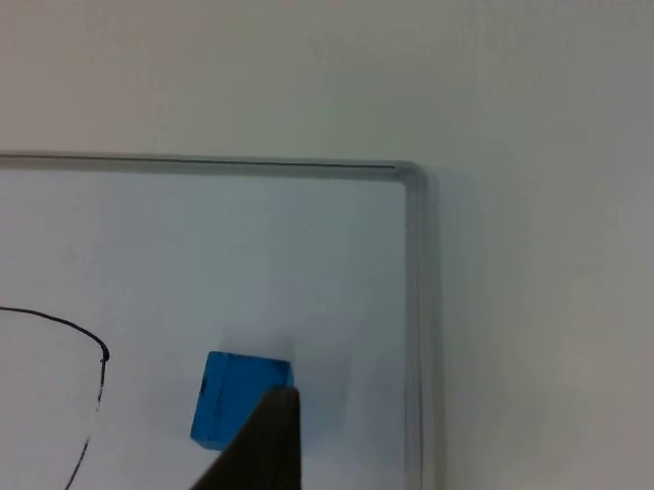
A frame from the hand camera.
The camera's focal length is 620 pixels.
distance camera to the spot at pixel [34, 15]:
56 cm.
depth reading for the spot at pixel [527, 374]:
41 cm.
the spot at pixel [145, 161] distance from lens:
49 cm.
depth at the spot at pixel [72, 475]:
39 cm.
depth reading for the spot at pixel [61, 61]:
54 cm.
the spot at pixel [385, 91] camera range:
52 cm.
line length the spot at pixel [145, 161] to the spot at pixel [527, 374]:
32 cm.
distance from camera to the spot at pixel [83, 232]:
46 cm.
